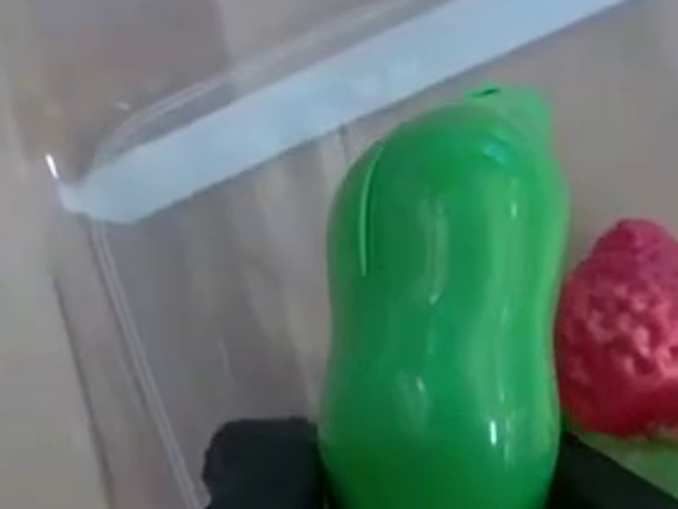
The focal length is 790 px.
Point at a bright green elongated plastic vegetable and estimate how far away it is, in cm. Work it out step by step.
Pixel: (441, 435)
Edges: (320, 420), (558, 425)
Size in pixels = √((558 − 320)² + (425 − 420)²) = 238 px
True size ≈ 2.8 cm
Distance = focal length × true size / size in pixels = 790 × 2.8 / 238 = 9.3 cm
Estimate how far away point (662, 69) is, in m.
0.13
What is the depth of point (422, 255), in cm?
8.9
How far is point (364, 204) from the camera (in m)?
0.09
